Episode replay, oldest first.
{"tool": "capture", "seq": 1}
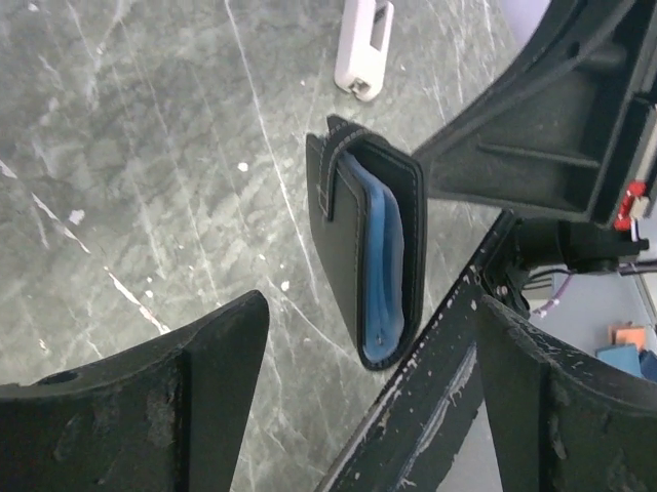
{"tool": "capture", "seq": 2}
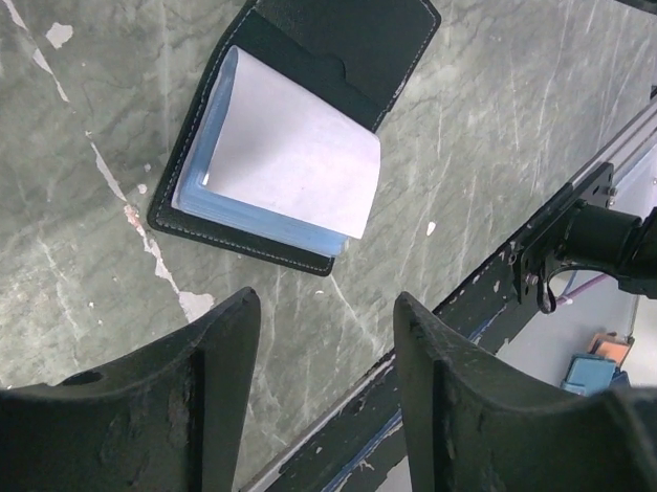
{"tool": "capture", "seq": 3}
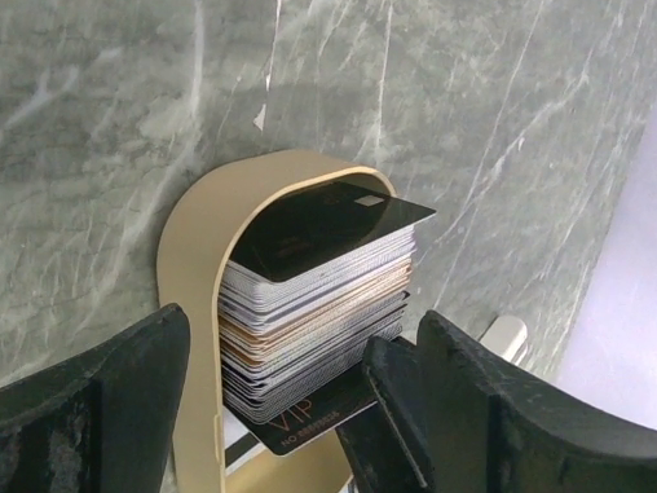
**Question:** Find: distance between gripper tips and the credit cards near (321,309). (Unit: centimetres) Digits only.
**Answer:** 4.3

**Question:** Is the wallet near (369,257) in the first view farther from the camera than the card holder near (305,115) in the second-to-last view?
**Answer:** No.

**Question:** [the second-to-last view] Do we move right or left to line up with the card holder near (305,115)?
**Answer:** left

